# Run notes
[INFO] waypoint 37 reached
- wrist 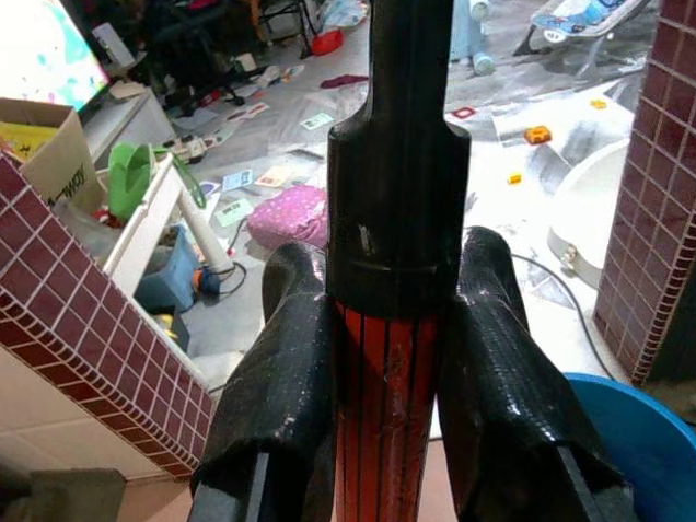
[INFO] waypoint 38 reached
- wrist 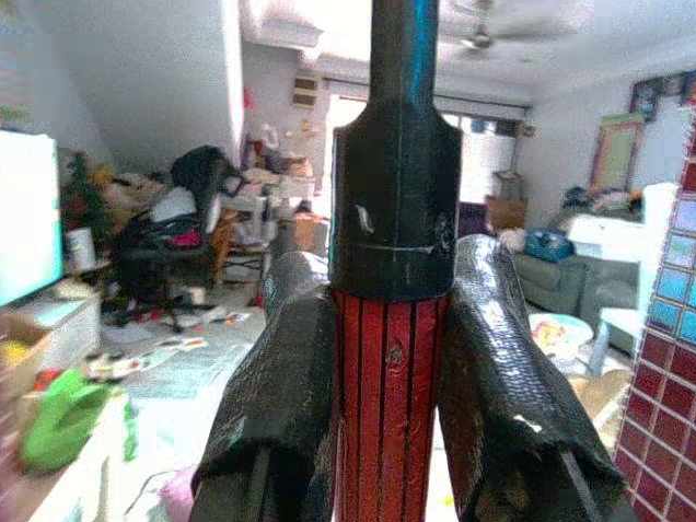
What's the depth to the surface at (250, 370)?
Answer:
Somewhere near 66 mm.
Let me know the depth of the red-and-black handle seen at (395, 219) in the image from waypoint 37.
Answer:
That's 66 mm.
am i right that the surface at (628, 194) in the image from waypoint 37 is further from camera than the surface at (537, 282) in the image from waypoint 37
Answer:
No.
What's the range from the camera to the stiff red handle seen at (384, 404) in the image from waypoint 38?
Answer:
Roughly 83 mm.
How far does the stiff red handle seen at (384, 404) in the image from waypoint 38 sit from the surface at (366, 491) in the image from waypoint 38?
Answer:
My estimate is 26 mm.
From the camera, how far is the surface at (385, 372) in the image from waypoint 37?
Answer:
It's 78 mm away.
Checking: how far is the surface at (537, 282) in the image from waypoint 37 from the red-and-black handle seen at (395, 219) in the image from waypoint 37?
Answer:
Roughly 1063 mm.
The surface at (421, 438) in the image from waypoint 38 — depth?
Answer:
Somewhere near 88 mm.
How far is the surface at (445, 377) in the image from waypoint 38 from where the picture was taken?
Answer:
Approximately 79 mm.
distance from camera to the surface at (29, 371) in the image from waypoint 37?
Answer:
It's about 652 mm away.
